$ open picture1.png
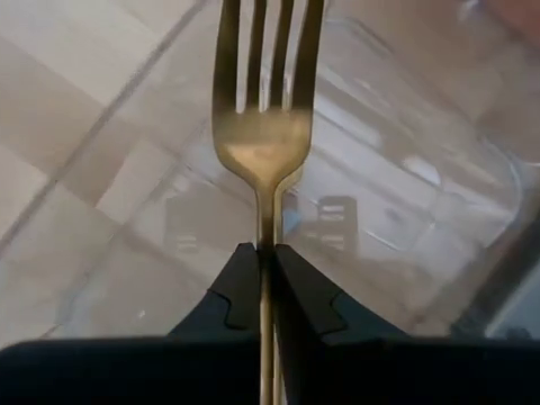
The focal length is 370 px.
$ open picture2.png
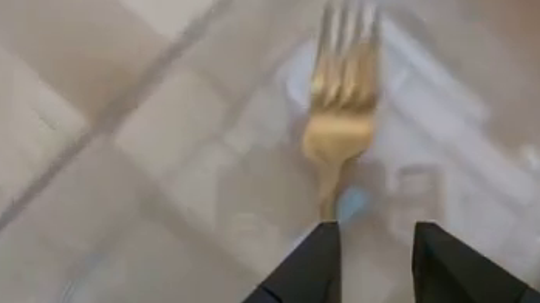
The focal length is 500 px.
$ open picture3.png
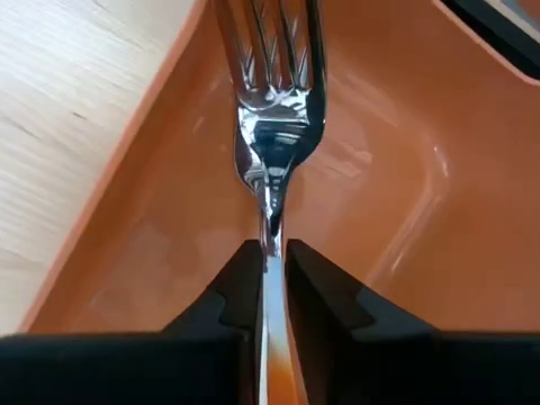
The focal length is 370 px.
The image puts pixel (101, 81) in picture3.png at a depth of 0.130 m.
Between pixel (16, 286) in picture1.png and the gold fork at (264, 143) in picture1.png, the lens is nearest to the gold fork at (264, 143) in picture1.png.
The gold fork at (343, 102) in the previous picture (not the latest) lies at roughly 0.197 m from the camera.
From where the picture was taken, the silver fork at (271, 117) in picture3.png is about 0.109 m away.
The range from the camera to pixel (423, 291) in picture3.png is 0.151 m.
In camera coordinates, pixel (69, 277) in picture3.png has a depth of 0.142 m.
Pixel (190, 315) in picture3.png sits 0.064 m from the camera.
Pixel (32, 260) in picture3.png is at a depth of 0.138 m.
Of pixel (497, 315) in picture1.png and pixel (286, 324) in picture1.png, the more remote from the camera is pixel (497, 315) in picture1.png.
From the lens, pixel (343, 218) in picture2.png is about 0.211 m away.
